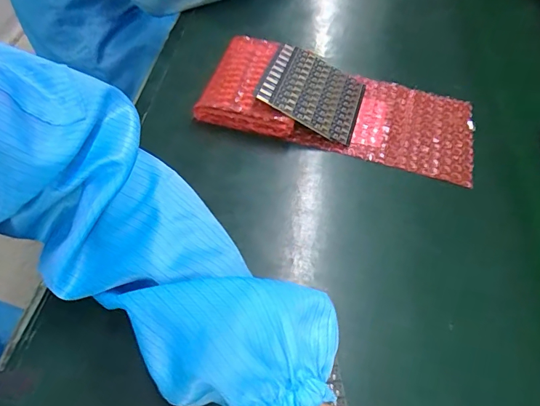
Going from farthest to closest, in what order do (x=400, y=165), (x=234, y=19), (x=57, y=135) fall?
(x=234, y=19) > (x=400, y=165) > (x=57, y=135)

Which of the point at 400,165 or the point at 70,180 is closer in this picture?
the point at 70,180

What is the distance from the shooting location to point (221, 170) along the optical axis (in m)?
0.386

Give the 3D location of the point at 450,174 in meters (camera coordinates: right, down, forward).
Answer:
(0.167, -0.027, 0.395)

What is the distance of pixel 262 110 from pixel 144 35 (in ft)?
1.220

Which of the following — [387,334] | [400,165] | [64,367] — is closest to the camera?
[64,367]

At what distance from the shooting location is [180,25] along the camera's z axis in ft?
1.730

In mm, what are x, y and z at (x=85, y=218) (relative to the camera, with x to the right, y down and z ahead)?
(-122, 10, 280)

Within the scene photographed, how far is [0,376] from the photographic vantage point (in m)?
0.275

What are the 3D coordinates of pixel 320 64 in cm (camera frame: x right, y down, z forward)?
(5.4, -14.9, 45.6)

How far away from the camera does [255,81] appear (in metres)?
0.428

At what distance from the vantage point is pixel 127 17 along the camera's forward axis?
2.176ft

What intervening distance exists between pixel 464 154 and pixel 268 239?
8.41 inches

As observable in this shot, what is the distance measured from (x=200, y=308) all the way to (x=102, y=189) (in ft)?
0.385

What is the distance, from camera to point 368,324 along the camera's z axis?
1.037 feet

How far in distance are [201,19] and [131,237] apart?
0.382 meters

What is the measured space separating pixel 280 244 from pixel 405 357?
4.88 inches

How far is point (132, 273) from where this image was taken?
0.808 ft

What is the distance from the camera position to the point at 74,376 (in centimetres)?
28.1

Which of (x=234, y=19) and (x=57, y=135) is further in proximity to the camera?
(x=234, y=19)

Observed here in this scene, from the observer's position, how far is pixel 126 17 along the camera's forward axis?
663mm

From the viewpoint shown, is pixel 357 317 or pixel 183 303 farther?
pixel 357 317

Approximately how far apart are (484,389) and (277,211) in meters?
0.197
